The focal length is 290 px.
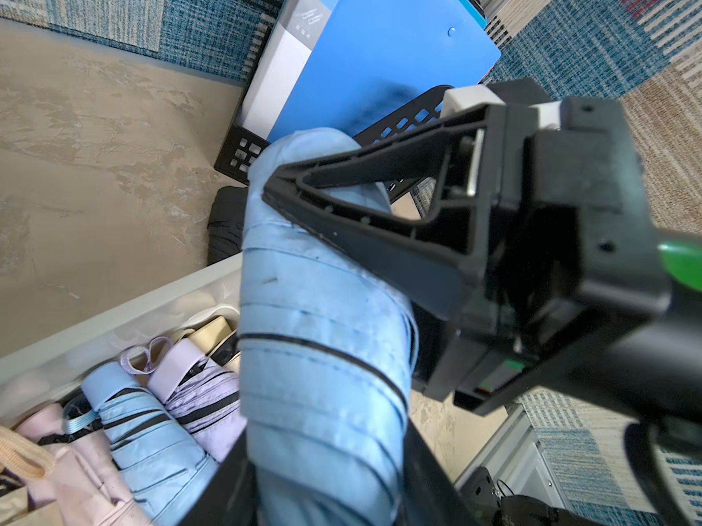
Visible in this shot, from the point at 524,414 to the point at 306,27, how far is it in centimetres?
74.5

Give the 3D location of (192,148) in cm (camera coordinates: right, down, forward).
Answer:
(-23.0, -15.5, 40.6)

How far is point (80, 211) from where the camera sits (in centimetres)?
29.6

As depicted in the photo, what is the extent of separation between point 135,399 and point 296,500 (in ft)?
0.71

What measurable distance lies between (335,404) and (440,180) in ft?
0.21

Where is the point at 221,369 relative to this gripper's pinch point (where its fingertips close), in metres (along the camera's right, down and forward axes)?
(-0.107, 0.038, 0.154)

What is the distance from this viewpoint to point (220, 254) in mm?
342

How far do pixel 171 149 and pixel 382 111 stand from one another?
29.2cm

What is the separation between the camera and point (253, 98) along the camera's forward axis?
358 mm

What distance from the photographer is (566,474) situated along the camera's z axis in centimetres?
61.6

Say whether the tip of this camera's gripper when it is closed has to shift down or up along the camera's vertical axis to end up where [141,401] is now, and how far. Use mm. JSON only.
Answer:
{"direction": "down", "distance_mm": 49}

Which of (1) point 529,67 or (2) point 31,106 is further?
(1) point 529,67

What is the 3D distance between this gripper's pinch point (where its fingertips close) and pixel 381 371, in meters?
0.03

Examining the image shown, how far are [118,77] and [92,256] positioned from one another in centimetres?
25.7

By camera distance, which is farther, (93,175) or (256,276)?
(93,175)

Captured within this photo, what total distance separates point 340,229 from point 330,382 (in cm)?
3.7

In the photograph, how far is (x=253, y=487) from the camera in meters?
0.06

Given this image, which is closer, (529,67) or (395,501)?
(395,501)

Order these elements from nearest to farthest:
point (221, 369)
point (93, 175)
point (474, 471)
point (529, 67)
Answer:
point (221, 369)
point (93, 175)
point (474, 471)
point (529, 67)

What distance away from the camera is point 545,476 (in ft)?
1.99

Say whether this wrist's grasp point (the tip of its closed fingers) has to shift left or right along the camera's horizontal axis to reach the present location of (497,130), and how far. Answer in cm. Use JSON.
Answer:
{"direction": "right", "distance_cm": 4.9}

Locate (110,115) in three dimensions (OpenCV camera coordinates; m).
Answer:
(-0.311, -0.179, 0.354)

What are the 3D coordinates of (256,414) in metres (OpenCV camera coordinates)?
(-0.024, 0.035, 0.072)

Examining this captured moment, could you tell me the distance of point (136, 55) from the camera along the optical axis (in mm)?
412

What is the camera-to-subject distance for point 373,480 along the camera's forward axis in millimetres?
68

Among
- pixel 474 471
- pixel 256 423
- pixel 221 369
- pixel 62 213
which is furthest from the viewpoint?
pixel 474 471

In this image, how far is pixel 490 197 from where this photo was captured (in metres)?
0.08
